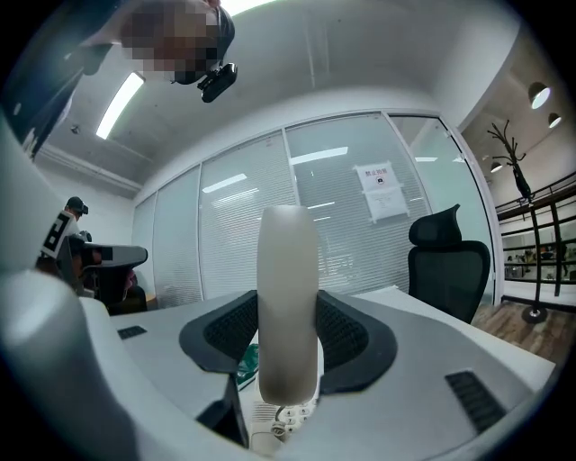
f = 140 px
pixel (283, 101) range from camera: 131.2cm
pixel (380, 150) observed depth: 94.9cm
3D dist pixel (321, 126) to pixel (202, 149): 150.9cm
closest between pixel (321, 126) and pixel (202, 149): pixel (321, 126)
pixel (247, 261) camera range: 108.3cm
which nearer pixel (301, 314) vs pixel (307, 116): pixel (301, 314)
Euclidean distance pixel (380, 150) to pixel (283, 101): 127.4cm
pixel (247, 261) / pixel (307, 116) distance: 153.5cm
